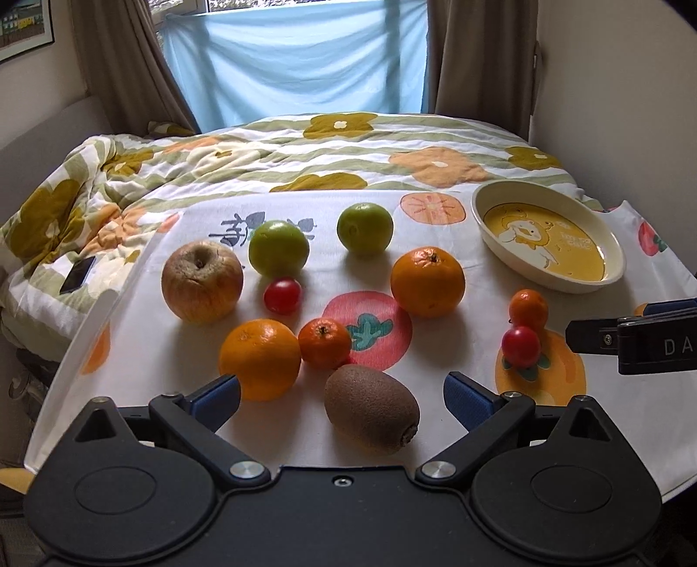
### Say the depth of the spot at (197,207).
41.2 centimetres

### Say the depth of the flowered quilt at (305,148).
98.3 centimetres

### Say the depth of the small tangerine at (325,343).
22.0 centimetres

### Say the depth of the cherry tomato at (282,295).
26.2 centimetres

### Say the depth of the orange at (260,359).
19.8 centimetres

